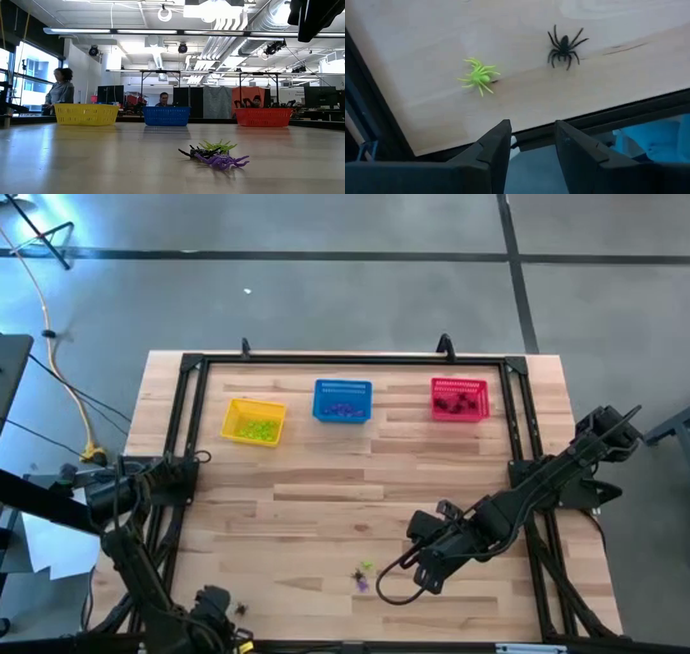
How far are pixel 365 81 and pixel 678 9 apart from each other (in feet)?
0.869

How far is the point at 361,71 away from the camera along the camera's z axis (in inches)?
6.13

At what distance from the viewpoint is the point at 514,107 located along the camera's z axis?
161mm

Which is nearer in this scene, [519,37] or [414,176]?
[414,176]

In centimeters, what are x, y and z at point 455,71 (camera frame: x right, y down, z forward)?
(-5.6, -2.3, 15.4)

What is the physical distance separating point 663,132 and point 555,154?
0.328 ft

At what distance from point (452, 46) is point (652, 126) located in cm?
19.0

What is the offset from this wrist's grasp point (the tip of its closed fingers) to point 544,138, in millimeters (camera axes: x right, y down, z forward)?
(15, 19, 58)

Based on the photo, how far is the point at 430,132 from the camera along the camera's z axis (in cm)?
17.5

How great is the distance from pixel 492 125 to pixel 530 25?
3.78 inches

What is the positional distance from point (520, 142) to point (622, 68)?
0.365 ft

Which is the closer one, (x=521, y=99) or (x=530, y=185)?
(x=521, y=99)

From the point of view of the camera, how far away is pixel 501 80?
0.504ft

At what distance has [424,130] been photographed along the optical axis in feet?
0.572

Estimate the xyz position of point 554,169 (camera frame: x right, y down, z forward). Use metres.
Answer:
(0.037, 0.073, 0.178)

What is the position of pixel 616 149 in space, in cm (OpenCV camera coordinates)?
(9.4, 4.9, 16.6)

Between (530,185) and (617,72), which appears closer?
(617,72)

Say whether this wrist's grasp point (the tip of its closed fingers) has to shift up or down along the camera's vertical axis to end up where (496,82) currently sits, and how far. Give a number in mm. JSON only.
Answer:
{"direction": "up", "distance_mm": 33}

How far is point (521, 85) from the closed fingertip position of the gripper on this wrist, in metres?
0.054

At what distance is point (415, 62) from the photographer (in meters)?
0.154

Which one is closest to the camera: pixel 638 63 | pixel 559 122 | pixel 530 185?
pixel 559 122

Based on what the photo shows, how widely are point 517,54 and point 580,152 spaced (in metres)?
0.099

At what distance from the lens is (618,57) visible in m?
0.142

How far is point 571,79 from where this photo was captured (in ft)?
0.491

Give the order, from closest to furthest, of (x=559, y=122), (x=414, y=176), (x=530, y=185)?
(x=414, y=176)
(x=559, y=122)
(x=530, y=185)

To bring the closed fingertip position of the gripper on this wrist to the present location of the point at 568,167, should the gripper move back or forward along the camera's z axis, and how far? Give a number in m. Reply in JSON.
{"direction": "back", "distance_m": 0.026}

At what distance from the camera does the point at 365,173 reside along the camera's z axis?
34 millimetres
